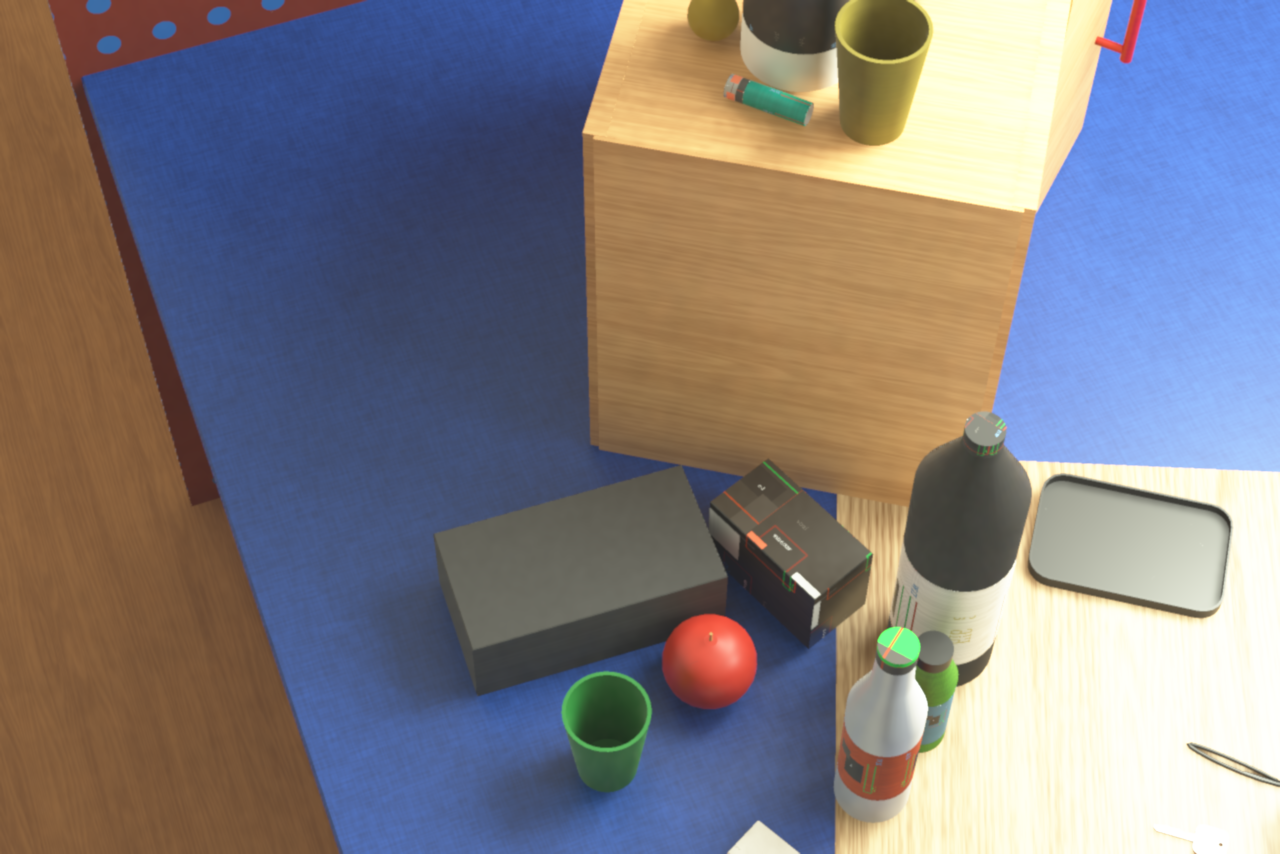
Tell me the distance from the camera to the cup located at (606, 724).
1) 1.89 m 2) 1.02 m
1
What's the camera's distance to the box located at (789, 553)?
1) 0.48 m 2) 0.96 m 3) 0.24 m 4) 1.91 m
4
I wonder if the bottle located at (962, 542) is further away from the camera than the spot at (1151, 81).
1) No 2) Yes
1
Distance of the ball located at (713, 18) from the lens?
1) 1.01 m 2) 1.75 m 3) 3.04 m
2
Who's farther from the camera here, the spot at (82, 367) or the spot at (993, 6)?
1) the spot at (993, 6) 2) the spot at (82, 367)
2
